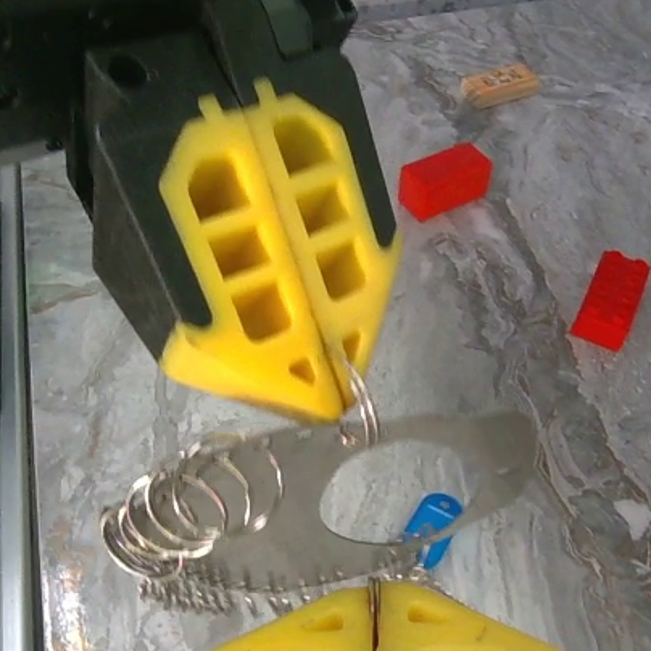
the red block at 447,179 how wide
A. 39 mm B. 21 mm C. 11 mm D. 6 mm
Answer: A. 39 mm
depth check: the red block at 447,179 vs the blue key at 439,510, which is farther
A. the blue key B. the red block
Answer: B. the red block
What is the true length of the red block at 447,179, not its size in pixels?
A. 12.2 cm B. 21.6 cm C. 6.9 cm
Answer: C. 6.9 cm
